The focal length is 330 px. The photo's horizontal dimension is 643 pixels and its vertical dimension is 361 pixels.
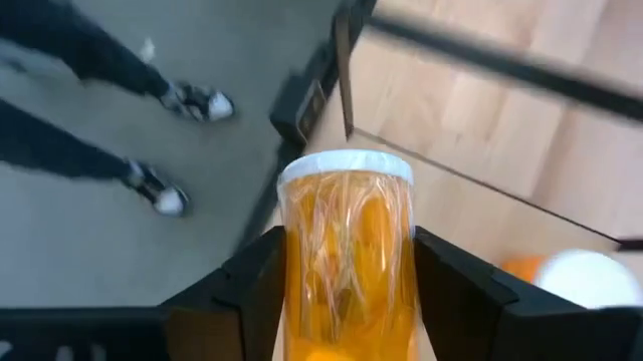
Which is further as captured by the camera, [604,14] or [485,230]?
[604,14]

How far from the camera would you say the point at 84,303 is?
3.700 ft

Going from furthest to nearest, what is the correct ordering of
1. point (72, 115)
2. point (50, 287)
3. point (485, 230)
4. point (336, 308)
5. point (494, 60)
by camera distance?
point (72, 115)
point (50, 287)
point (485, 230)
point (494, 60)
point (336, 308)

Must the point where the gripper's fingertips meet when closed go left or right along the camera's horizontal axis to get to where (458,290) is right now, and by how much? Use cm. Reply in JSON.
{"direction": "right", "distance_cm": 2.1}

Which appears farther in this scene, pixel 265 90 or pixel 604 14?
pixel 265 90

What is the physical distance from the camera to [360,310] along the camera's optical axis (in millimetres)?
81

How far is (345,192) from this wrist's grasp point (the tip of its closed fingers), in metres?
0.028

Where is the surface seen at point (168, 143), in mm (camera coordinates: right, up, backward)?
(-551, 144, -1191)

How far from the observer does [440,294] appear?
0.265ft

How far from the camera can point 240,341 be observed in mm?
61

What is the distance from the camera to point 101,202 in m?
1.184

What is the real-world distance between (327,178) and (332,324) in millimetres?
37

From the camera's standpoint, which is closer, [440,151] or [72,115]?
[440,151]

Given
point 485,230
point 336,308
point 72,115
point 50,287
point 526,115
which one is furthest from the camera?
point 72,115

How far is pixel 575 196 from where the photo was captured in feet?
0.860

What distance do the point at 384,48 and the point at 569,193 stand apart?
0.663ft

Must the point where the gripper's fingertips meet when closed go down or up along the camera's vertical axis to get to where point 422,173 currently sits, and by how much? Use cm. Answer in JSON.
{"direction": "up", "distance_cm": 2.5}

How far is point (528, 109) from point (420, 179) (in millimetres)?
130

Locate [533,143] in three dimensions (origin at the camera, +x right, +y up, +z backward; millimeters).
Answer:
(183, 33, -274)

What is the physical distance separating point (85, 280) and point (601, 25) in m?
1.459

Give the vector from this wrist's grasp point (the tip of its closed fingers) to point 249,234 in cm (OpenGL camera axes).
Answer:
(-7.3, -2.8, -18.8)

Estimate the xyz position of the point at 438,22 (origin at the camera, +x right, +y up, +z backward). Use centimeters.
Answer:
(11.4, 15.3, -30.8)

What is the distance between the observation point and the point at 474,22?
303 millimetres

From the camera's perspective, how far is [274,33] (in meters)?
1.216

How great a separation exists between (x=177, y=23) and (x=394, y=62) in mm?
1278

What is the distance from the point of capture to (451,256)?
80 mm

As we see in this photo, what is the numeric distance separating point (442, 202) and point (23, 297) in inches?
60.01
